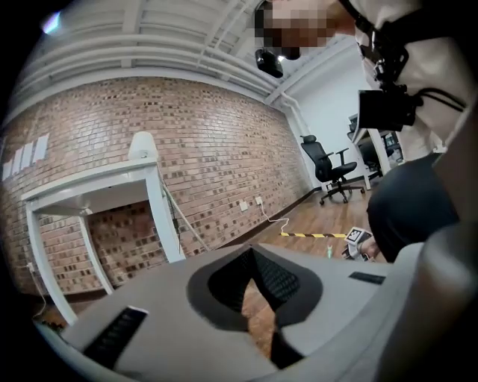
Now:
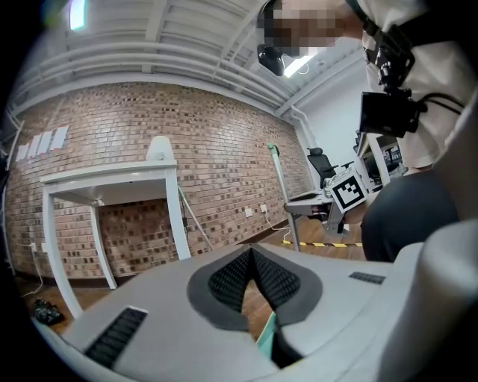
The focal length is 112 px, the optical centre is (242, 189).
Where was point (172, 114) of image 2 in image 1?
[155, 108]
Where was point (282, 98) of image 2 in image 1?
[272, 85]
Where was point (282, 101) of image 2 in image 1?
[272, 88]
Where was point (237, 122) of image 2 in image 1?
[225, 112]
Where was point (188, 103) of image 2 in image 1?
[172, 94]
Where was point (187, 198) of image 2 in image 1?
[177, 196]
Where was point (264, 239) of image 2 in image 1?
[262, 232]
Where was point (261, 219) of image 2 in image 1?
[257, 212]
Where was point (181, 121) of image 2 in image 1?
[165, 115]
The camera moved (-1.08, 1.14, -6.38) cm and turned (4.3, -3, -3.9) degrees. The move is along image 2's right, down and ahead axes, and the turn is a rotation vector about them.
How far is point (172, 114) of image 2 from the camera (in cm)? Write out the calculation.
In image 1: (155, 108)
Lens distortion: too large to triangulate
Estimated depth ≈ 106.7 cm
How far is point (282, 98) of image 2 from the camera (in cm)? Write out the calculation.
In image 1: (272, 85)
Lens distortion: too large to triangulate
Estimated depth ≈ 202.6 cm
